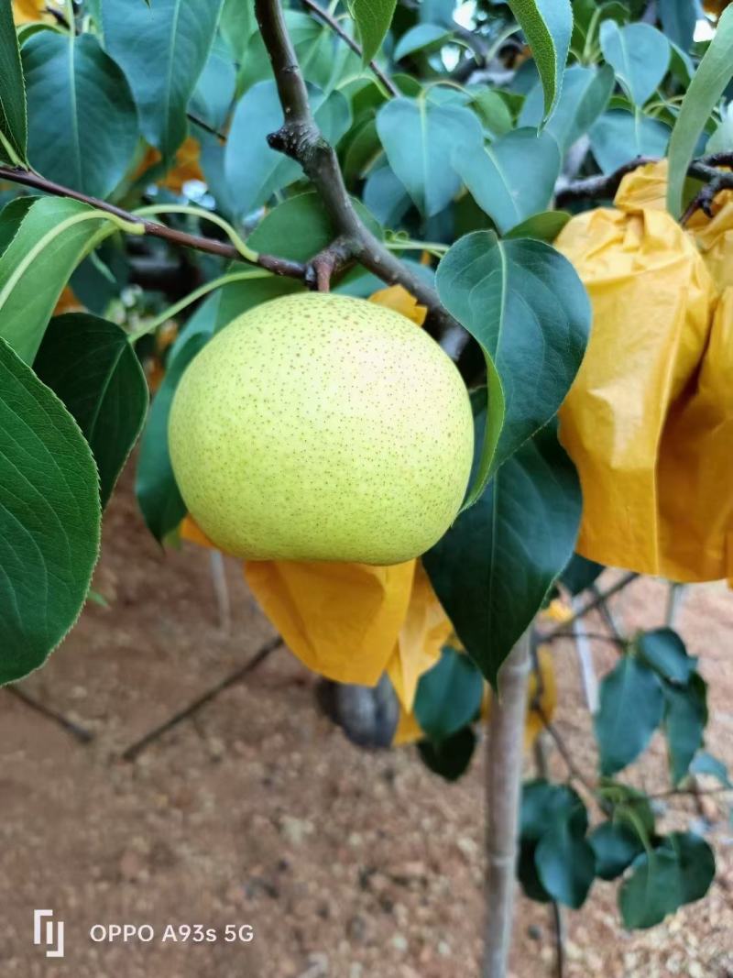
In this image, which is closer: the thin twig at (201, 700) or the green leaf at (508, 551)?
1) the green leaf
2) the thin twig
1
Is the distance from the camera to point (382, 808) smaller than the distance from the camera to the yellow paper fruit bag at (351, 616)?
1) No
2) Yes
1
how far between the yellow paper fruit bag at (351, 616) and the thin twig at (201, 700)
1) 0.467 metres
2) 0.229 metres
1
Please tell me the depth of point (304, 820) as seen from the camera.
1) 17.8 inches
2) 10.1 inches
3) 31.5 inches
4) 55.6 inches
3
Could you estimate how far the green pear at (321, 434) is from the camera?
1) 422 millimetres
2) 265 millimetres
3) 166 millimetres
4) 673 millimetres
2
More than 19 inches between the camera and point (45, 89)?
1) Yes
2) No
2
